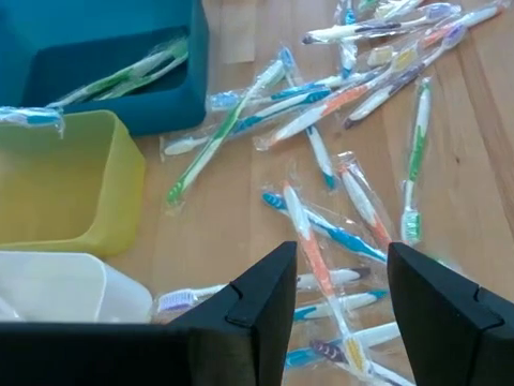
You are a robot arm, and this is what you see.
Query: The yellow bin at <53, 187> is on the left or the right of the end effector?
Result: left
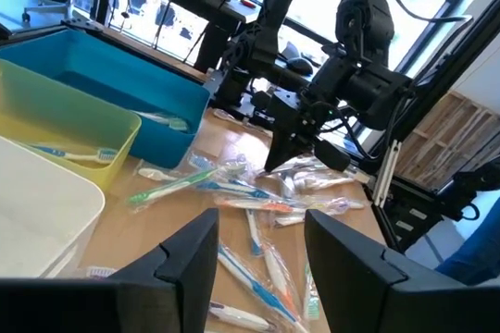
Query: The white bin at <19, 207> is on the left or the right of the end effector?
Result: left
